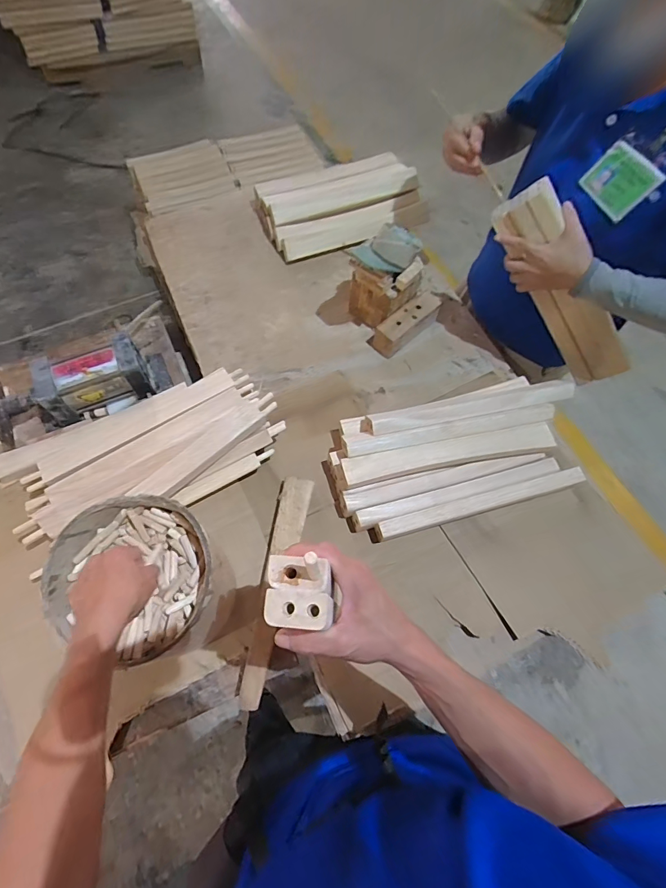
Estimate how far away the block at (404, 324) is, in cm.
85.5
